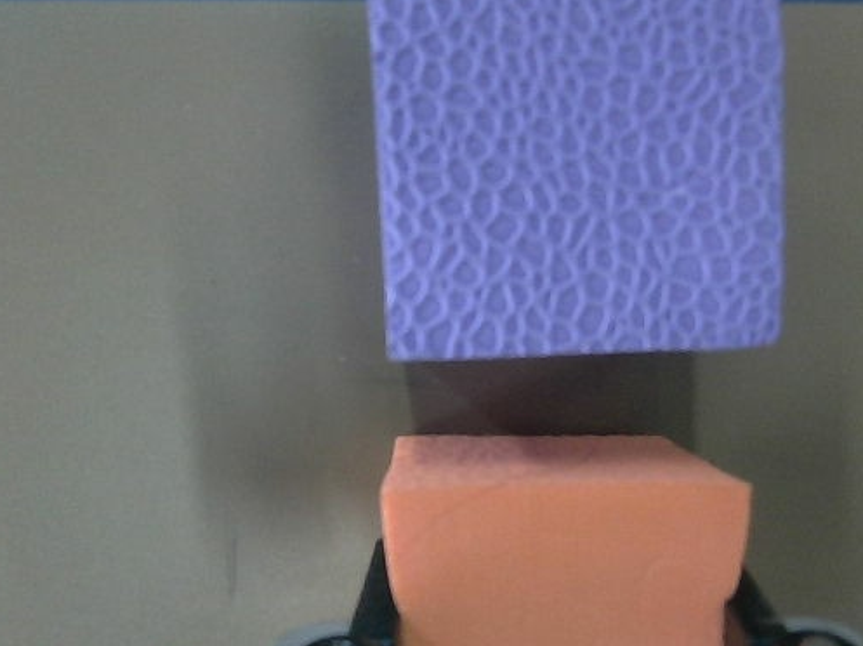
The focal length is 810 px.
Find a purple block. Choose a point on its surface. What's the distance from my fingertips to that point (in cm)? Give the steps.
Where the fingertips would meet: pixel (553, 579), depth ≈ 15.9 cm
Purple block: pixel (582, 162), depth ≈ 11.5 cm
Forward = object depth - fingertip depth = 11.5 - 15.9 = -4.4 cm
Right of the fingertips ≈ 0.1 cm
Down from the fingertips ≈ -7.0 cm
Distance = √(forward² + right² + down²) = √((-4.4)² + 0.1² + (-7.0)²) = 8.3 cm
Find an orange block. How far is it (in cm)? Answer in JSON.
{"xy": [558, 612], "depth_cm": 12.7}
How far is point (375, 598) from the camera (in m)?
0.131
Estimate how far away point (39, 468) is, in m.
0.175
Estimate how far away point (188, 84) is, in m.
0.171
